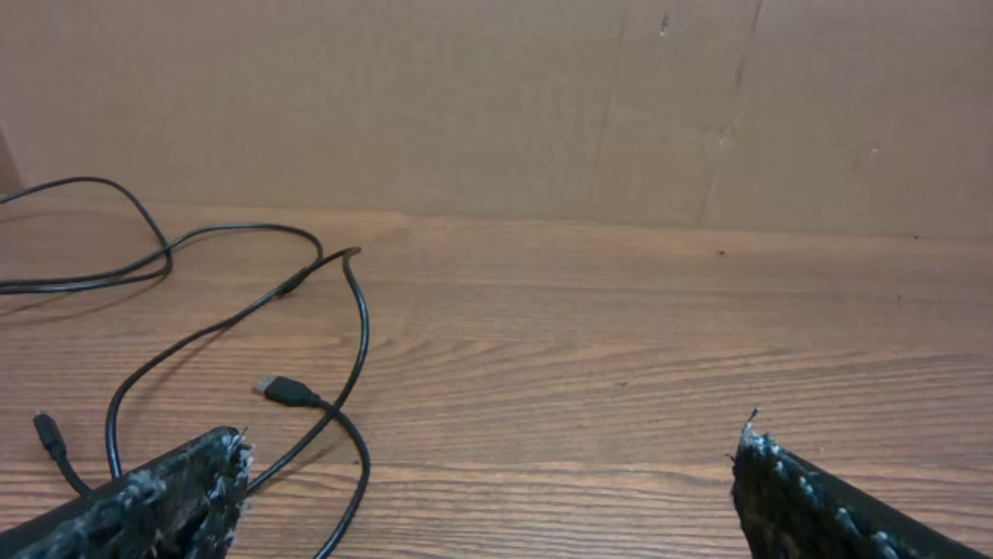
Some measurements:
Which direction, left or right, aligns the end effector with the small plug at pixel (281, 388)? left
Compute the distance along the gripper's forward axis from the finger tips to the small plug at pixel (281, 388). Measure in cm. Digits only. 19.6
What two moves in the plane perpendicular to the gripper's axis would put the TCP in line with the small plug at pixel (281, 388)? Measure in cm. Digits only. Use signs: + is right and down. -14.3, 13.9
